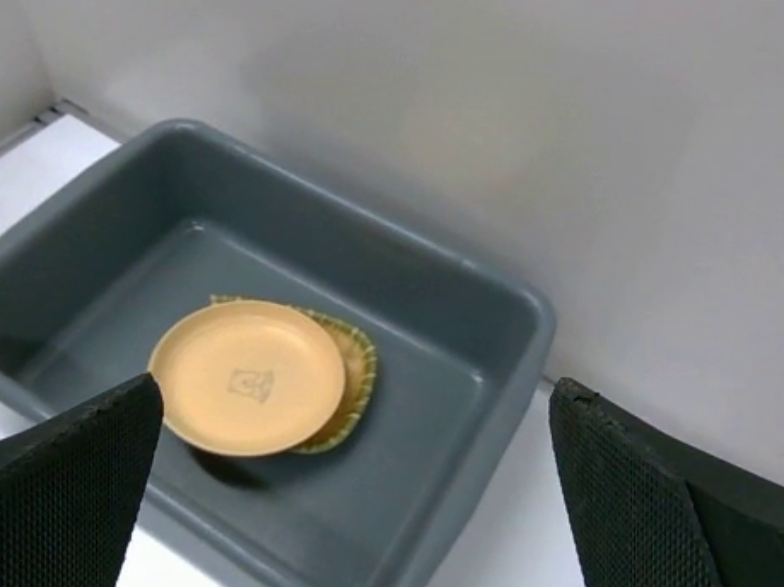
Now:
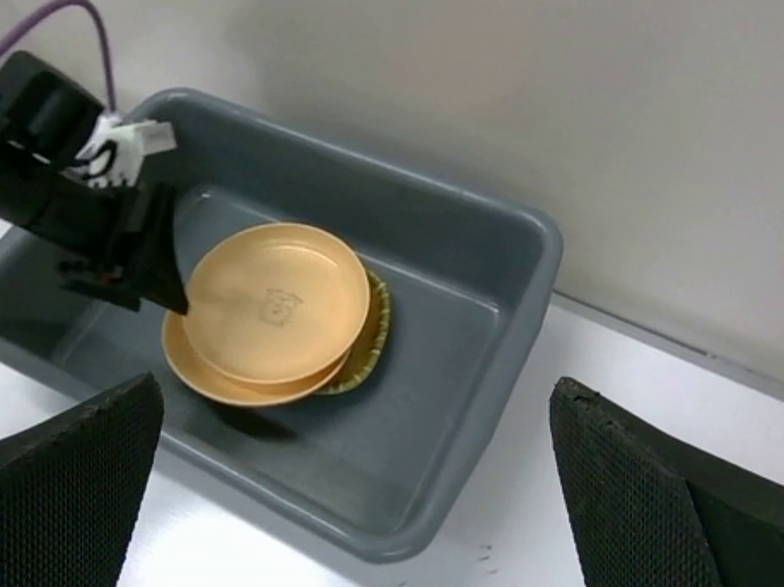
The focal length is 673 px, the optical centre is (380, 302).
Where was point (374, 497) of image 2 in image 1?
[340, 562]
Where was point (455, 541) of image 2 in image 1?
out of view
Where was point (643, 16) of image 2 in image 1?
[663, 114]
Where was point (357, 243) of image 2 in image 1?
[348, 295]
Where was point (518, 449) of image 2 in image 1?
[491, 526]
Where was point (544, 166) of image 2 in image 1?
[545, 243]
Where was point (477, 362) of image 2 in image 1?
[457, 431]
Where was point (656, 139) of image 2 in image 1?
[661, 232]
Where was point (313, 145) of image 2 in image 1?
[316, 194]
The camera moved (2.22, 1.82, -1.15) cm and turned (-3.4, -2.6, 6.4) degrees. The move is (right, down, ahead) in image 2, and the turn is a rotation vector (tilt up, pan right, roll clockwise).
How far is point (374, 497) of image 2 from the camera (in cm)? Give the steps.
Same point in image 1: (340, 562)
Lens distortion: small
With the camera's turn undone = (340, 562) rotated by (3.4, 2.6, -6.4) degrees = (397, 518)
Disparity in x = 397 - 374 = 23 px
Pixels from centre = 397 - 380 = 17 px
Depth = (focal length * move right - pixels from centre * move ahead) / disparity = (673 * 2.22 - 17 * (-1.15)) / 23 = (1494.06 - (-19.55)) / 23 = 1513.61 / 23 = 65.8 cm
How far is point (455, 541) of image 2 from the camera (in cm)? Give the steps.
Same point in image 1: out of view, so can't triangulate
Depth by eye: about 64.4 cm
